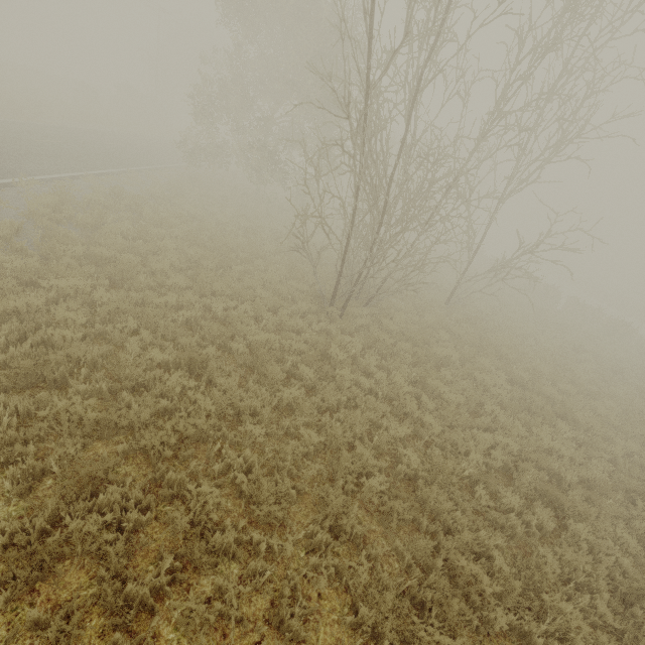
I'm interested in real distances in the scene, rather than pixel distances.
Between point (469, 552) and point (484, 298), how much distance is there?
19.1m

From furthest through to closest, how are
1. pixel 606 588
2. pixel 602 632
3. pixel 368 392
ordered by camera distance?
pixel 368 392
pixel 606 588
pixel 602 632

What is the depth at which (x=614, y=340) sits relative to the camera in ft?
80.1

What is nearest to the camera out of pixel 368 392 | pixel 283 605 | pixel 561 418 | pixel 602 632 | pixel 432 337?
pixel 283 605

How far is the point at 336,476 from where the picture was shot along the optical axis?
226 inches

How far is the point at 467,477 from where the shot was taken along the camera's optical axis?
6.82 m

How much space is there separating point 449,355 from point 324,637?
8850mm

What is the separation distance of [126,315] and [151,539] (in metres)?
4.64

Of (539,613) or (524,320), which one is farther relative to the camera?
(524,320)

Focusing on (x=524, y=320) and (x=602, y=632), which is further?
(x=524, y=320)

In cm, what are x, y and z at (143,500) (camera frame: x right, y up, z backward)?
(-230, -229, -415)

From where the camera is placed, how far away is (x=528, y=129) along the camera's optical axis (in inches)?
392

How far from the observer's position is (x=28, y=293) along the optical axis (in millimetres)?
6660

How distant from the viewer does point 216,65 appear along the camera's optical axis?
21438 millimetres

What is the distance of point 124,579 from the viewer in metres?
3.61

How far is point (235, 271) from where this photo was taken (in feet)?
37.4

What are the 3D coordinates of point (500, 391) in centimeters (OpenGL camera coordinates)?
(537, -209, -974)

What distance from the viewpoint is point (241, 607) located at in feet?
12.6

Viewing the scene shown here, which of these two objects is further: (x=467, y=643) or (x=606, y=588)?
(x=606, y=588)

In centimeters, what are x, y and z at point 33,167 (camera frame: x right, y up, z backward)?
(-1153, 618, -1288)
